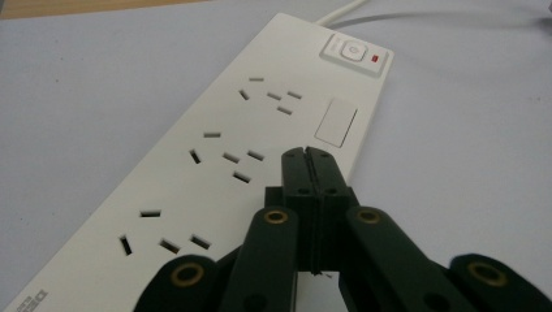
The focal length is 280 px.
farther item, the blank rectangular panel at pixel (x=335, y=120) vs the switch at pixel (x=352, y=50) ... The switch
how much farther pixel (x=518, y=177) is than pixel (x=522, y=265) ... 29 mm
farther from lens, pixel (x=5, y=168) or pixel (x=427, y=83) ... Pixel (x=427, y=83)
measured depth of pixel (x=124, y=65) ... 190 mm
